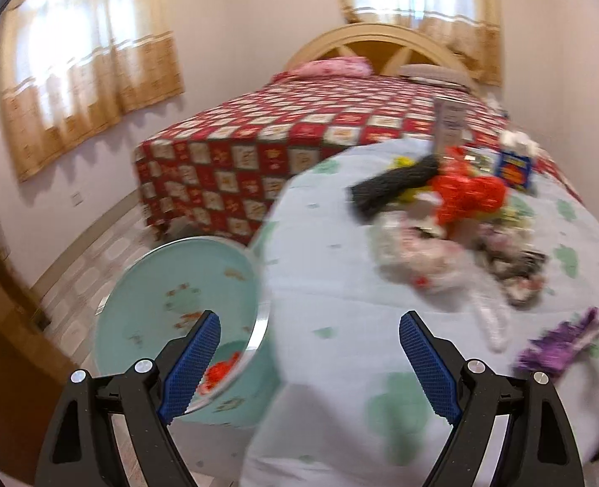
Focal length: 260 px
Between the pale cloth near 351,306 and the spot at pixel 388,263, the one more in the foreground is the pale cloth near 351,306.
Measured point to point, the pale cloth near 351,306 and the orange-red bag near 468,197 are 0.167m apart.
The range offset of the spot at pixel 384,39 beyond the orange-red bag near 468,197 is 1.483m.
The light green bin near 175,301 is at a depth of 0.350m.
